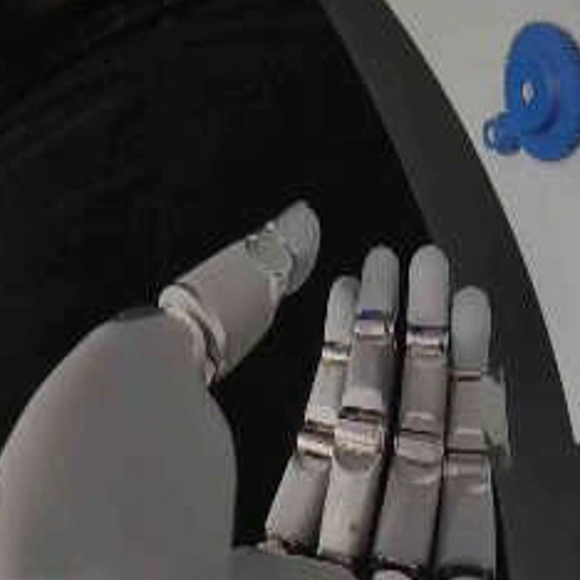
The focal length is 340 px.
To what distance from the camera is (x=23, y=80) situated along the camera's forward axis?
1196 mm

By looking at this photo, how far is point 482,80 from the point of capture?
19.3 centimetres

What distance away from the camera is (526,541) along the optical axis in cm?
22.2

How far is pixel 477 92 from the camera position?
203 millimetres

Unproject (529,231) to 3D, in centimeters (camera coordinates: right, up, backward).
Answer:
(14.6, 3.3, -18.2)

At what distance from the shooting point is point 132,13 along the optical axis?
123.7 cm

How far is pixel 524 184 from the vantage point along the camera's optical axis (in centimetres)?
17.9

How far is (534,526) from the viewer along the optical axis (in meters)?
0.21

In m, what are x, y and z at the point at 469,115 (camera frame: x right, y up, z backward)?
(0.129, 0.103, -0.219)

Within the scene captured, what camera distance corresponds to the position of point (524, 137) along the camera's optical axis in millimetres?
153

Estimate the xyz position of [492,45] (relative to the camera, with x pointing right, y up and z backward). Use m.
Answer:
(0.123, 0.121, -0.173)

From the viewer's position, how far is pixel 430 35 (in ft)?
0.79
